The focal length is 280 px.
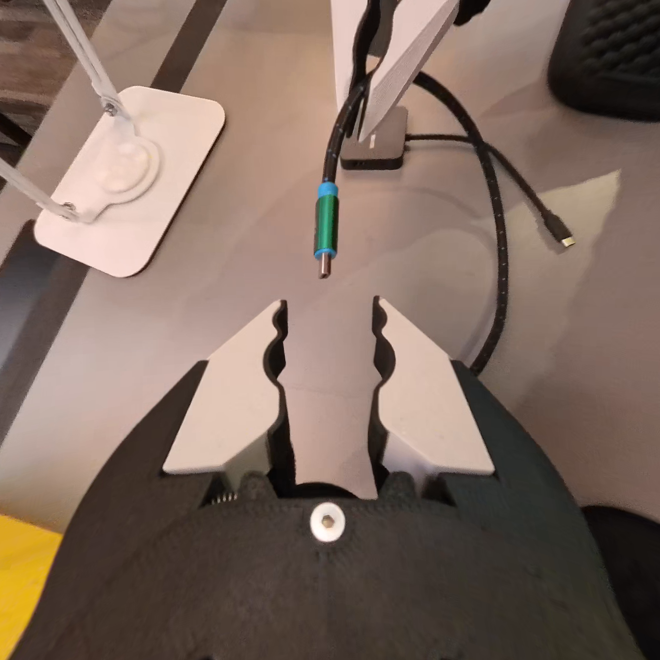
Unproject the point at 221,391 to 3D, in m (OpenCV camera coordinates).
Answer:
(-0.031, 0.018, 0.080)

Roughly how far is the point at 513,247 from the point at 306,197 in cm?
19.4

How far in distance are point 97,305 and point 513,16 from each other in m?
0.520

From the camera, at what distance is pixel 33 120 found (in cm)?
145.0

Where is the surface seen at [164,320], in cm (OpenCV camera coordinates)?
(-16.3, -0.9, 27.1)

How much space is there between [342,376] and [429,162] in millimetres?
217

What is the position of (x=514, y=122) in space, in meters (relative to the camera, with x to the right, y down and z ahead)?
(0.171, -0.193, 0.258)

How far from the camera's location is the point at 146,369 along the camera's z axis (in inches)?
10.35

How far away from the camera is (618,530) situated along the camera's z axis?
0.565ft

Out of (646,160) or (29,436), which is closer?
(646,160)

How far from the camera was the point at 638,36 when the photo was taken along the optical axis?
0.236 m

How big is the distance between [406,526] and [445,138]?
1.027ft

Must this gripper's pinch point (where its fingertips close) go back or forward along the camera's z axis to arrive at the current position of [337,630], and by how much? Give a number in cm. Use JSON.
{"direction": "back", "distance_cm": 11.4}

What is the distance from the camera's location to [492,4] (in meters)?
0.290

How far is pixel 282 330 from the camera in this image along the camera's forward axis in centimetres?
12.4

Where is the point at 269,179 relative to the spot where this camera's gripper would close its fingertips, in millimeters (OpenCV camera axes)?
(-63, -140, 136)

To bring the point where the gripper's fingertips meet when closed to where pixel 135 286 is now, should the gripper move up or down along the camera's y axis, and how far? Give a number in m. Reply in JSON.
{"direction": "up", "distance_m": 0.030}

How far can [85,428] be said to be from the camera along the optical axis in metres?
0.259

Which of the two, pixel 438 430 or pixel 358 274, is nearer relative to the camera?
pixel 438 430

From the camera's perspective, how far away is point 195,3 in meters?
0.365

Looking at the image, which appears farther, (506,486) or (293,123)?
(293,123)

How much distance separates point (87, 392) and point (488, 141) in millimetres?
449

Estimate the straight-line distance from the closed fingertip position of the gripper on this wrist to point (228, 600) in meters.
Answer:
0.125

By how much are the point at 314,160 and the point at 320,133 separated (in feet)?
0.108

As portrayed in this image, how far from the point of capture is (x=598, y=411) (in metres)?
0.199
